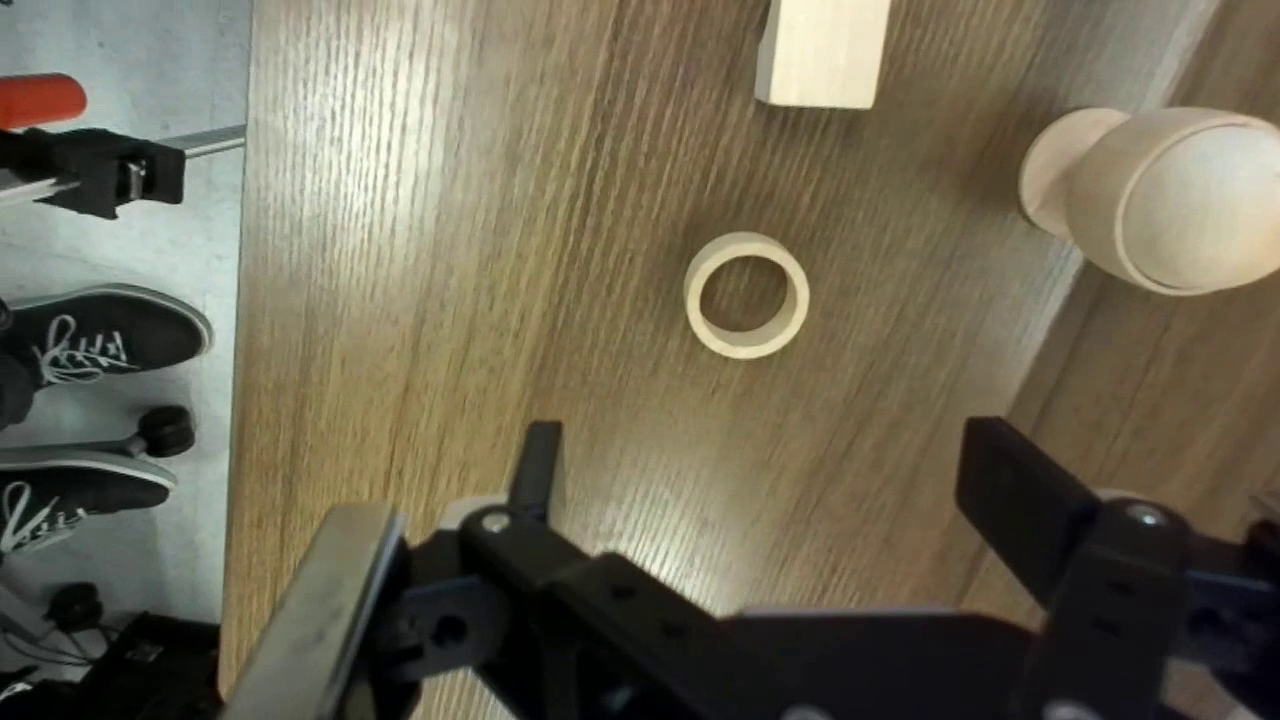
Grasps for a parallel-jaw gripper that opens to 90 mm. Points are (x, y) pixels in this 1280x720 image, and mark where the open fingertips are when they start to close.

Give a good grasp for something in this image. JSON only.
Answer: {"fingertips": [[660, 327], [829, 251]]}

